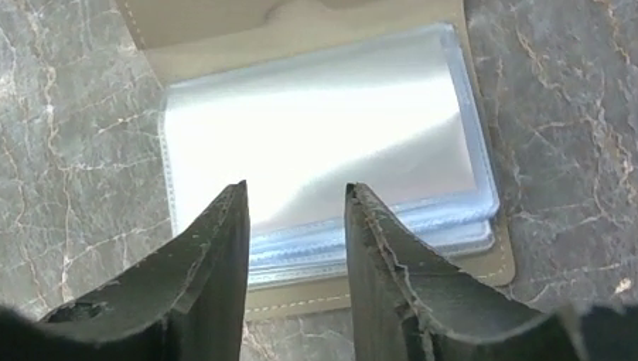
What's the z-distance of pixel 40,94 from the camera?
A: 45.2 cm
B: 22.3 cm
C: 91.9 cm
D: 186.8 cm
B

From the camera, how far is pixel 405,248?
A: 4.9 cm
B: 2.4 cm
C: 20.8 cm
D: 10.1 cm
D

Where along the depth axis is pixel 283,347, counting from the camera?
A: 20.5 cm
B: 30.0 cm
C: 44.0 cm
A

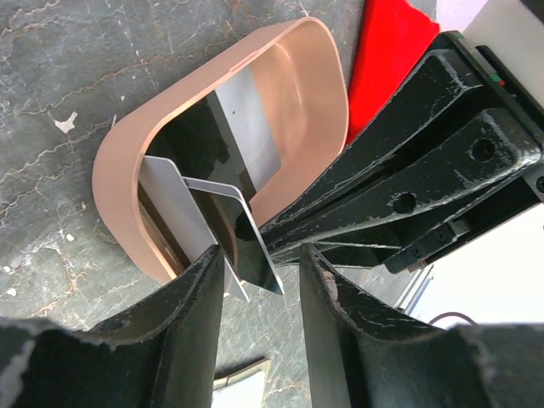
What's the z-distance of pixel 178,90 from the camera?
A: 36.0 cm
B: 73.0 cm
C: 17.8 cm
C

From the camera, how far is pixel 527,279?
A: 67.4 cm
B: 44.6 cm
A

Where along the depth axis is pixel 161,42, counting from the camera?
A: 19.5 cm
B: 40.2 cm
A

